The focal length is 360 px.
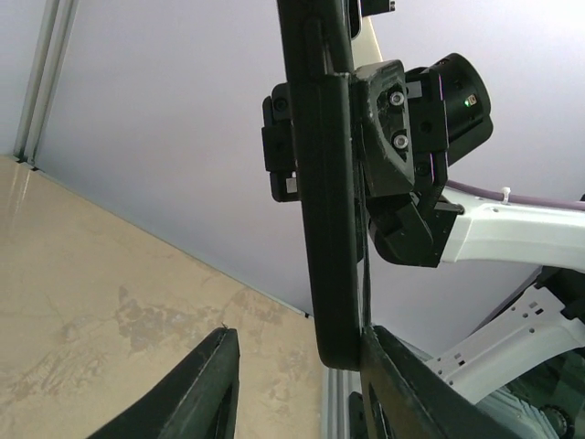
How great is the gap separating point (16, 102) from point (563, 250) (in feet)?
2.750

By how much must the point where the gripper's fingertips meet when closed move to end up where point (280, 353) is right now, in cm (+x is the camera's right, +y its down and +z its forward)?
(-2.4, 18.7, 49.9)

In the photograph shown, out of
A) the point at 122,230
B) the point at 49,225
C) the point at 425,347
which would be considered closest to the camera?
the point at 49,225

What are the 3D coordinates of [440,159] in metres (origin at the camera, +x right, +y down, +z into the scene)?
(0.081, -0.034, 0.198)

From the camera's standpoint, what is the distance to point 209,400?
7.1cm

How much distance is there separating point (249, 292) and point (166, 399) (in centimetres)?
63.9

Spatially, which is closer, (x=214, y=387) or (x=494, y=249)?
(x=214, y=387)

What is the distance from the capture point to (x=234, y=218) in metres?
0.724

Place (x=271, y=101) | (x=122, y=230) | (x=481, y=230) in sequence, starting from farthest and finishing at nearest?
1. (x=122, y=230)
2. (x=481, y=230)
3. (x=271, y=101)

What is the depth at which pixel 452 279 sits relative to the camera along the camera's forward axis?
2.454ft

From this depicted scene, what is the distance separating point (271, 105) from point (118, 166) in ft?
1.967

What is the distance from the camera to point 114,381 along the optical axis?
417 mm

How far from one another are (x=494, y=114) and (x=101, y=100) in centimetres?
70.0

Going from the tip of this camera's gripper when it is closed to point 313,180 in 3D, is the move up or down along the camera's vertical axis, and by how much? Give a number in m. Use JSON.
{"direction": "up", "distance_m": 0.043}

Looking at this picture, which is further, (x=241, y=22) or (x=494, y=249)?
(x=241, y=22)

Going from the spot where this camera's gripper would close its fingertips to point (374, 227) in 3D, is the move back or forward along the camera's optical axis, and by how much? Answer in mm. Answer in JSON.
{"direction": "forward", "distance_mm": 196}

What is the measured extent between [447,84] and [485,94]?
0.027m

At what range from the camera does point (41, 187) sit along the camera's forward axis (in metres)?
0.623

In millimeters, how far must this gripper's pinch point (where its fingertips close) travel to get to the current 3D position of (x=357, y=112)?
79

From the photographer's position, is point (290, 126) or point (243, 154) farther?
point (243, 154)

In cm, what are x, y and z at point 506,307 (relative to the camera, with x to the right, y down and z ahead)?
(44.8, 18.3, 74.4)

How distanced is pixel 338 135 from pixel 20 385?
45.1cm

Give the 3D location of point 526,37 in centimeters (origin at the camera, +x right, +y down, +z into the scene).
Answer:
(36.3, -28.6, 55.2)

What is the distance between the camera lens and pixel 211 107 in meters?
0.644

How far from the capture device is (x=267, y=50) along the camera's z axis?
600 mm

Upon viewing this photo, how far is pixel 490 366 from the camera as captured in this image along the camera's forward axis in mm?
397

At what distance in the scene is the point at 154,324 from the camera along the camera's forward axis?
511 mm
